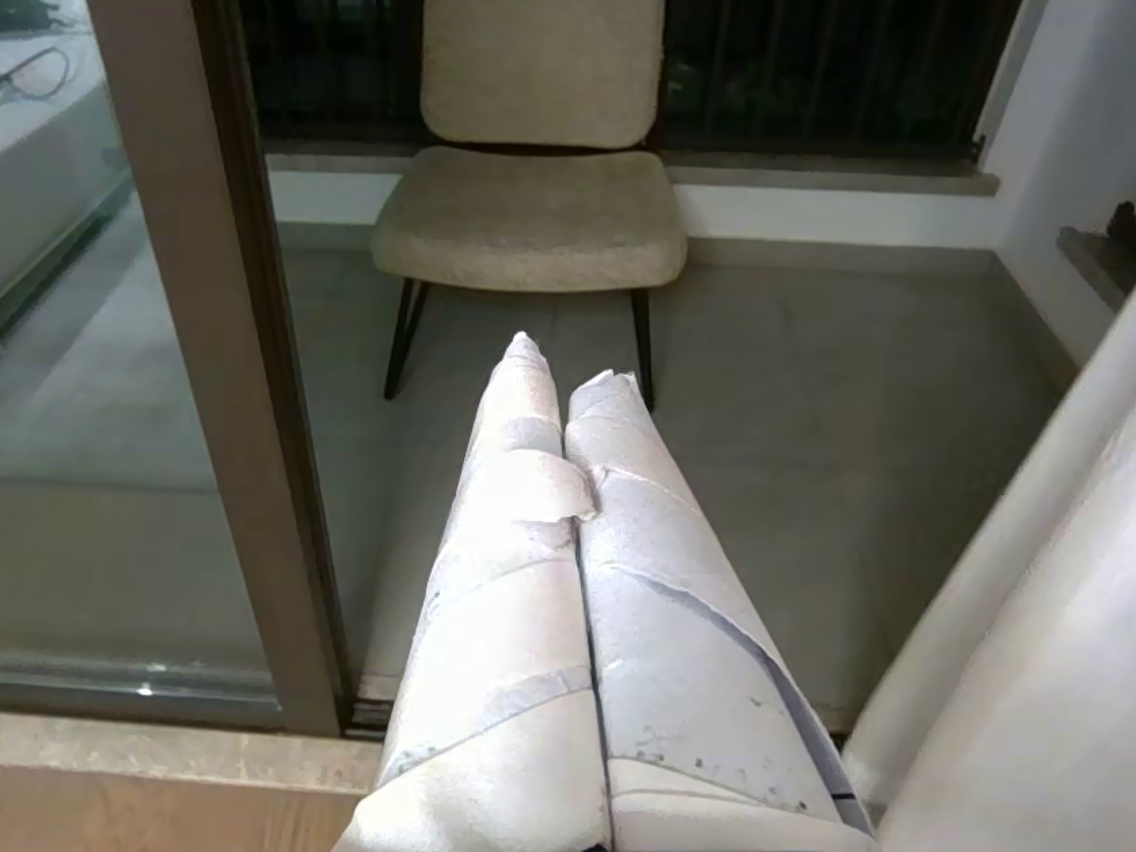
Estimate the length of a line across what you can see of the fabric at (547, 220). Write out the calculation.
Physical size ≈ 61.3 cm
Edges: (381, 216), (682, 224)
Apparent size = √((682 - 381)² + (224 - 216)²) = 301 px
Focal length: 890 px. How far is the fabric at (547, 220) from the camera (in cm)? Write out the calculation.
Distance = focal length · physical size / apparent size = 890 · 61.3 / 301 = 181.3 cm
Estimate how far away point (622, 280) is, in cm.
174.3
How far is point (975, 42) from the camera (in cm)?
209.8
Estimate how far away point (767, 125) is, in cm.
229.1
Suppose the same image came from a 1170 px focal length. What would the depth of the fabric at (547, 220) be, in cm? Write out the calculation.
Distance = focal length · physical size / apparent size = 1170 · 61.3 / 301 = 238.3 cm
